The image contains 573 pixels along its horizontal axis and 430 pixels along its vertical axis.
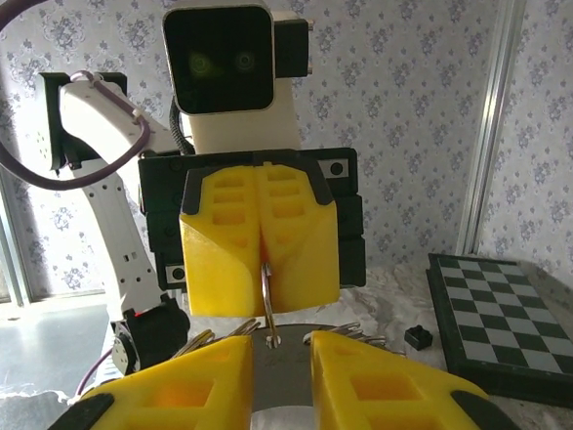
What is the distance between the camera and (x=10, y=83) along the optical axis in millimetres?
624

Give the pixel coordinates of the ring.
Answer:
(268, 300)

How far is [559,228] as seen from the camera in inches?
30.35

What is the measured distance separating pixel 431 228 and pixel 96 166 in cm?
79.7

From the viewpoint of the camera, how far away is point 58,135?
412 millimetres

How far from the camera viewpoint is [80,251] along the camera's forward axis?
74.0 centimetres

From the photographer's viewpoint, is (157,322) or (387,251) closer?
(157,322)

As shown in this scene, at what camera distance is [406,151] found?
870mm

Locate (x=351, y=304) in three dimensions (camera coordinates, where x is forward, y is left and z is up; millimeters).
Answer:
(742, -126, -172)

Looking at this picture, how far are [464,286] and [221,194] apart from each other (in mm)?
710

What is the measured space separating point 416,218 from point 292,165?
2.800 feet

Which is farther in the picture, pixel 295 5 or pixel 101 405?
pixel 295 5

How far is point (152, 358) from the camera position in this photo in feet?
1.496

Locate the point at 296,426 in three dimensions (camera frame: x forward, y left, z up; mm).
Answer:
(487, -12, -269)

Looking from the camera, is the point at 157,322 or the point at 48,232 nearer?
the point at 157,322

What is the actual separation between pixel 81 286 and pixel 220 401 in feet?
2.678

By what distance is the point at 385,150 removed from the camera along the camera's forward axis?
0.853 meters

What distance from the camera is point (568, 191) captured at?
2.449 ft
